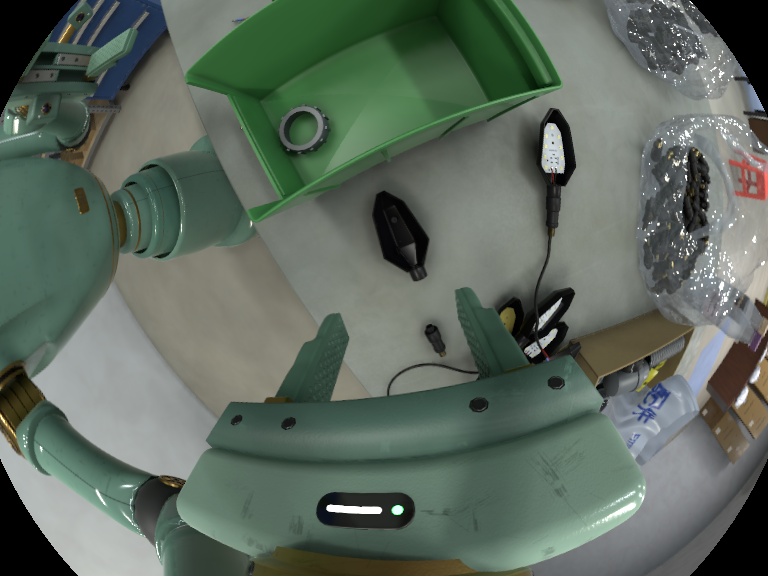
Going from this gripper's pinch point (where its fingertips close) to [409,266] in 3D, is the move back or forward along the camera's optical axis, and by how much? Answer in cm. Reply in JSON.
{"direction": "forward", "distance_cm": 12.6}

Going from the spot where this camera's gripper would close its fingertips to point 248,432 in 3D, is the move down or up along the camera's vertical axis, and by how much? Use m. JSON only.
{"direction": "down", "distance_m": 0.025}

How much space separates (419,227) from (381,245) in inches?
1.72

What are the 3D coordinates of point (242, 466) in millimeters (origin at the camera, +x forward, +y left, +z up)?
(46, 36, -45)

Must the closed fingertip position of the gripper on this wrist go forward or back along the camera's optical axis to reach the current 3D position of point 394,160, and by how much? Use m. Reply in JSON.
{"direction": "forward", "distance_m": 0.091}

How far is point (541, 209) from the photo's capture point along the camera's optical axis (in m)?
0.251

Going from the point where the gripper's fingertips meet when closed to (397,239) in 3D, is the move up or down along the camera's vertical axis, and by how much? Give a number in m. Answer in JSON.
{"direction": "up", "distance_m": 0.070}

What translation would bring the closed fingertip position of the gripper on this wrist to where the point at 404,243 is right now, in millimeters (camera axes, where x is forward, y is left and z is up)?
(128, -13, 66)

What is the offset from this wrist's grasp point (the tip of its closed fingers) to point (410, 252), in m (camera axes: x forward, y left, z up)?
(0.128, -0.020, 0.056)

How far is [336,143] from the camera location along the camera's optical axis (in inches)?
9.19

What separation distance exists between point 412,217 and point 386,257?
0.050 m

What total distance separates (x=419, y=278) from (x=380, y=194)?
9.7 cm

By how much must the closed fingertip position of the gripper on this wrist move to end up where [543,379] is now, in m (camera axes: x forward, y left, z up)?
(-0.100, -0.031, -0.006)

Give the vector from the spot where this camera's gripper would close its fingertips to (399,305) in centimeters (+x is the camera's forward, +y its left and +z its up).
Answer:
(16.3, -1.0, -0.5)

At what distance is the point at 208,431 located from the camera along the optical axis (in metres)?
1.631

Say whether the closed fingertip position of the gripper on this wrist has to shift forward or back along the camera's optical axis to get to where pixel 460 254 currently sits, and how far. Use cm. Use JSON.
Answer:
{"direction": "forward", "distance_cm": 13.1}

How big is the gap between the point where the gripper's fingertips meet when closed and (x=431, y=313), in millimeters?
174

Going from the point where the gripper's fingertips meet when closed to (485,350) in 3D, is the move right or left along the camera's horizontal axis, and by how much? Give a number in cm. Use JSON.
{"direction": "right", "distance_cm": 2.9}

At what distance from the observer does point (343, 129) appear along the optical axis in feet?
0.743

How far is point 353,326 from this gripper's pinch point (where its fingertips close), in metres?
0.190
